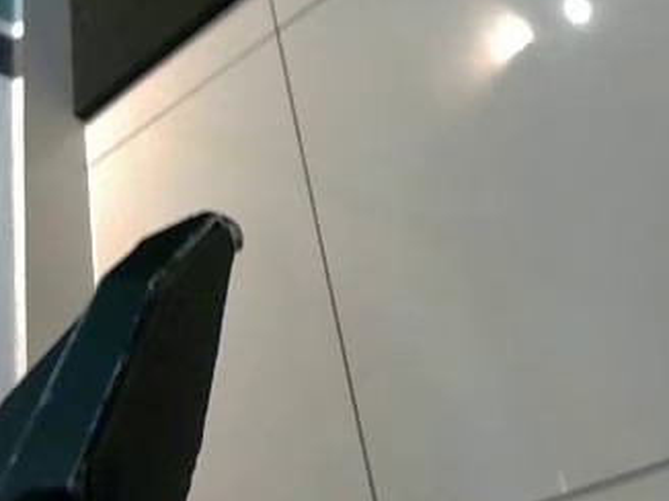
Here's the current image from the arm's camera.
The scene depth at the spot at 610,25 is 77.0 centimetres.
Relative to the camera, the spot at 321,181 is deeper than the spot at 503,284 by 18.3 centimetres.
Measured from the camera, the spot at 587,101 is 77.4 centimetres away.
Behind the spot at 489,247, at a greater camera distance, sits the spot at 259,46, by 21.8 centimetres.
